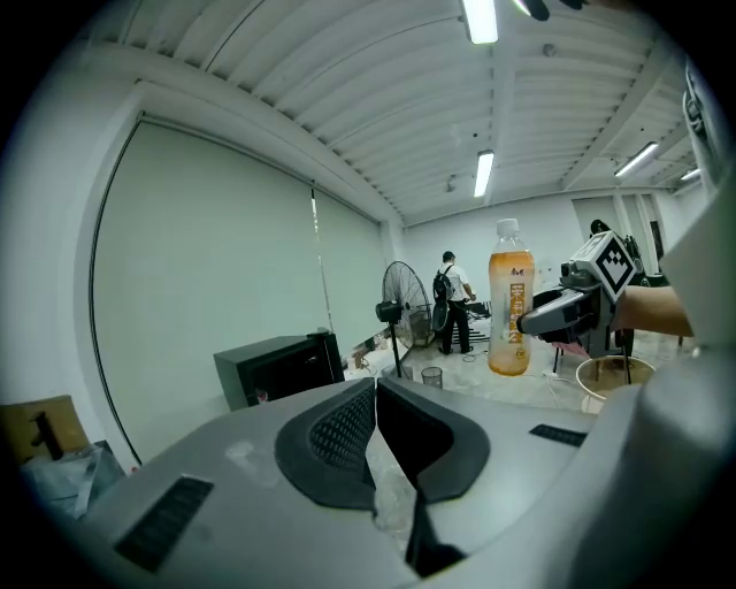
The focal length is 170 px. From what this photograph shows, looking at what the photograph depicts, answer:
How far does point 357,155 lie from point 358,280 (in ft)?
5.02

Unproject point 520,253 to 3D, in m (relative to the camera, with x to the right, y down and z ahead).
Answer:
(0.189, -0.051, 0.175)

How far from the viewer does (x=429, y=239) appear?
3.53m

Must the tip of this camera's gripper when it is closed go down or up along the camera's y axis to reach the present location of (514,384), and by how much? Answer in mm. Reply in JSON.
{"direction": "down", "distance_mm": 862}

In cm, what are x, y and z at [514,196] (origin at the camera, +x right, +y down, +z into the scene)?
(280.0, -188.9, 250.5)

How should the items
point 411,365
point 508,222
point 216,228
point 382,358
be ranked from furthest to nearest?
point 411,365
point 382,358
point 216,228
point 508,222

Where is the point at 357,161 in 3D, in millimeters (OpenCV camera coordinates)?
(-151, -1622, 1824)

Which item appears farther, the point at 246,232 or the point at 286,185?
the point at 286,185

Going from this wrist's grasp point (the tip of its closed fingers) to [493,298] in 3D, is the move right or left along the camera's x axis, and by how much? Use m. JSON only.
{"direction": "right", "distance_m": 0.163}

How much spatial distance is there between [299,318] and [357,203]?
6.059ft

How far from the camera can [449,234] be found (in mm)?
3330

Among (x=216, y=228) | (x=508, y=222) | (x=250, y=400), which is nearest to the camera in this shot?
(x=508, y=222)

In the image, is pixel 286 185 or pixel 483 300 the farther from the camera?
pixel 483 300

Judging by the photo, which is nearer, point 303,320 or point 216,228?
point 216,228

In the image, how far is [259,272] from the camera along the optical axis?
3.679 feet

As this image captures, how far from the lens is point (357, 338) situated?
2035 millimetres

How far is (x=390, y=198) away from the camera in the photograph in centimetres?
279.0

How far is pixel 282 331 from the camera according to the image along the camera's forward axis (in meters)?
1.22

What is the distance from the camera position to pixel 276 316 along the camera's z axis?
120.0cm

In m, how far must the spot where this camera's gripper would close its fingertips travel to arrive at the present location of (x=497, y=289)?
0.20

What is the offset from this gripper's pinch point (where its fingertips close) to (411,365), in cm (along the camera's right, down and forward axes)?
(61.6, 101.7, 234.1)

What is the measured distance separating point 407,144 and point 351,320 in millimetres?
2152

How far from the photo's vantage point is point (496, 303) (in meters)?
0.21

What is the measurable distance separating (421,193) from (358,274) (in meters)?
1.91

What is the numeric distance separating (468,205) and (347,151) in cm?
263.1

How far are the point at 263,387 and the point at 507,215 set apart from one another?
14.096ft

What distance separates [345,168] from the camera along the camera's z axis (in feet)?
6.00
